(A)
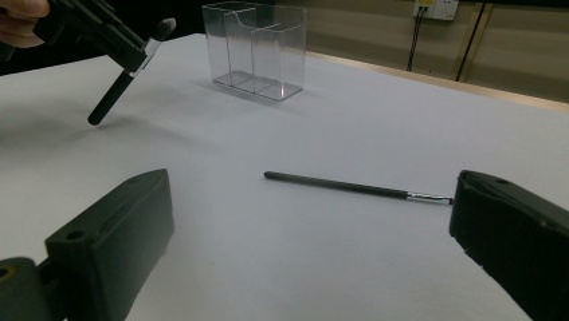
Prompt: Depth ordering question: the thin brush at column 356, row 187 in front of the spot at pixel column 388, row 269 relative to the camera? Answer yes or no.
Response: No

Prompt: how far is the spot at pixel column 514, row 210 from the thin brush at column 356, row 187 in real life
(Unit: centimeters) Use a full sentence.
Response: The actual distance between the thin brush at column 356, row 187 and the spot at pixel column 514, row 210 is close to 16.9 centimetres.

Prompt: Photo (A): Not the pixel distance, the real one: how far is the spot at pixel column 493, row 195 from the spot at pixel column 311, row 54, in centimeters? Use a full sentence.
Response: The 3D distance between the spot at pixel column 493, row 195 and the spot at pixel column 311, row 54 comes to 59.8 centimetres.

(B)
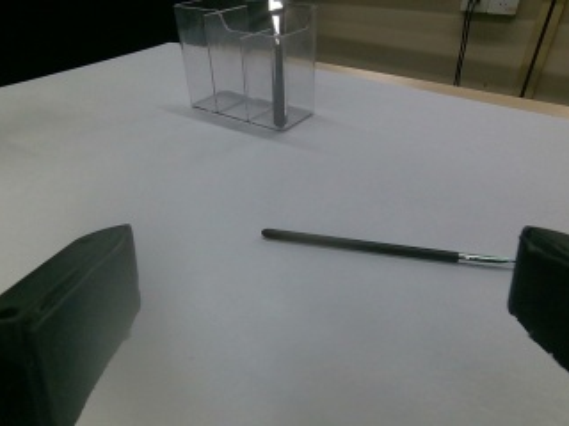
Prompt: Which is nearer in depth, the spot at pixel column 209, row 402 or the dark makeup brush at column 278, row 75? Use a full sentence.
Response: Between the dark makeup brush at column 278, row 75 and the spot at pixel column 209, row 402, the nearer to the camera turns out to be the spot at pixel column 209, row 402.

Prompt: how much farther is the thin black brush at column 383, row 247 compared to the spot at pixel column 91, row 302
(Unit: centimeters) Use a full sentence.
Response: From the camera, the thin black brush at column 383, row 247 is more distant than the spot at pixel column 91, row 302 by 15.7 centimetres.

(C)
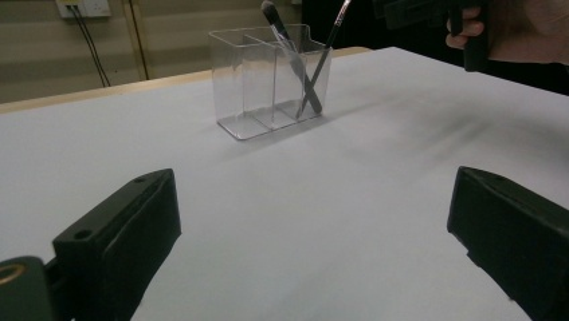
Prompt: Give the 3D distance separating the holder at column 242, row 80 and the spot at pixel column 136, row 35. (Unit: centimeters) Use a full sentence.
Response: The direct distance between the holder at column 242, row 80 and the spot at pixel column 136, row 35 works out to 131.6 centimetres.

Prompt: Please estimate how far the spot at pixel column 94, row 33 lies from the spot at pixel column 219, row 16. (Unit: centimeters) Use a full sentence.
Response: The distance separating the spot at pixel column 94, row 33 and the spot at pixel column 219, row 16 is roughly 59.8 centimetres.

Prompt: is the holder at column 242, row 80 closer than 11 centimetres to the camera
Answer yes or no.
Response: No

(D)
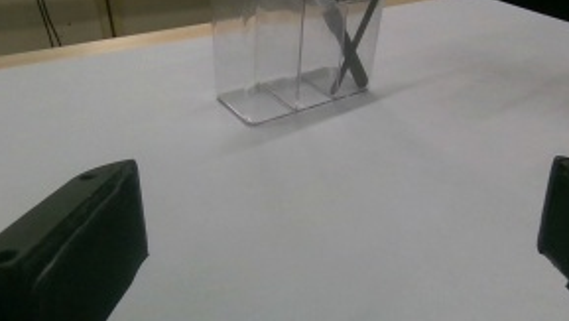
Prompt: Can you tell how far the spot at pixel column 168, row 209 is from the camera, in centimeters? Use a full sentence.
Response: The spot at pixel column 168, row 209 appears at a camera distance of 24.7 centimetres.

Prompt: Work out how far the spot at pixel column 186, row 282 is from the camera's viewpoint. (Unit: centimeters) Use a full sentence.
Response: The distance between the camera and the spot at pixel column 186, row 282 comes out to 20.7 centimetres.

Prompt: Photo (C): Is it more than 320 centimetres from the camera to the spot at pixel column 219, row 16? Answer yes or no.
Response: No

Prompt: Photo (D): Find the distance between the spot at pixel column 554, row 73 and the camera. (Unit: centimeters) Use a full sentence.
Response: The spot at pixel column 554, row 73 has a depth from the camera of 42.8 centimetres.

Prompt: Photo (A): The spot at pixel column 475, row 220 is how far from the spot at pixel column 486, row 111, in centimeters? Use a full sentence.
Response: Going straight from the spot at pixel column 486, row 111 to the spot at pixel column 475, row 220 covers 34.3 centimetres.

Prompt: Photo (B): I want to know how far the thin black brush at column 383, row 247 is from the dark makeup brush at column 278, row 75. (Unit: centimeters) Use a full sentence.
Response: Going straight from the thin black brush at column 383, row 247 to the dark makeup brush at column 278, row 75 covers 18.6 centimetres.

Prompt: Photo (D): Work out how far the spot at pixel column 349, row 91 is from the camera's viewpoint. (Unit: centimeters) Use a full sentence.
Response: The distance from the camera to the spot at pixel column 349, row 91 is 36.4 centimetres.

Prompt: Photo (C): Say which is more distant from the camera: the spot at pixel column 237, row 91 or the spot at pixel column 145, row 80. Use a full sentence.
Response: From the camera's viewpoint, the farther of the spot at pixel column 237, row 91 and the spot at pixel column 145, row 80 is the spot at pixel column 145, row 80.

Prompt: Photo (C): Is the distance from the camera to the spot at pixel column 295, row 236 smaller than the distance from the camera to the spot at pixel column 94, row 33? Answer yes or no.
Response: Yes

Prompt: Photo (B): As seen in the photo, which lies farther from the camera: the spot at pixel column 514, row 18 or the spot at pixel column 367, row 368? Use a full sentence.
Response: As for the spot at pixel column 514, row 18 and the spot at pixel column 367, row 368, the farther away is the spot at pixel column 514, row 18.

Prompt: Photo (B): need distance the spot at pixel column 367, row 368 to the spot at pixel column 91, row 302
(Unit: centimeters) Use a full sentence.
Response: Measured point to point, the spot at pixel column 367, row 368 and the spot at pixel column 91, row 302 are 13.2 centimetres apart.

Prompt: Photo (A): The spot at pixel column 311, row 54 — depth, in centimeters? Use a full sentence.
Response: In camera coordinates, the spot at pixel column 311, row 54 has a depth of 62.0 centimetres.

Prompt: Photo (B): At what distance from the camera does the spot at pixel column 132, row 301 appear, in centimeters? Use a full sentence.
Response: In camera coordinates, the spot at pixel column 132, row 301 has a depth of 8.2 centimetres.

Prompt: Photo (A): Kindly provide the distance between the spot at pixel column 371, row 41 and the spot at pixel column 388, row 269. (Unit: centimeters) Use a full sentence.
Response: Taking depth into account, the spot at pixel column 371, row 41 and the spot at pixel column 388, row 269 are 152.3 centimetres apart.

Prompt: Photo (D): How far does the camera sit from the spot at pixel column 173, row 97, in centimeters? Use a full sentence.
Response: The z-distance from the camera to the spot at pixel column 173, row 97 is 35.3 centimetres.

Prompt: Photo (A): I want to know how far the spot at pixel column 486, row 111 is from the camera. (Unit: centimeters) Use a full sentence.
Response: Relative to the camera, the spot at pixel column 486, row 111 sits at a depth of 34.9 centimetres.

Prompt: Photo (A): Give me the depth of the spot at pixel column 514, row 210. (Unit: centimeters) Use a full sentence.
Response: The spot at pixel column 514, row 210 sits 6.5 centimetres from the camera.

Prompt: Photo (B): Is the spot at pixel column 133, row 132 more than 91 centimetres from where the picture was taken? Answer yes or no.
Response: No

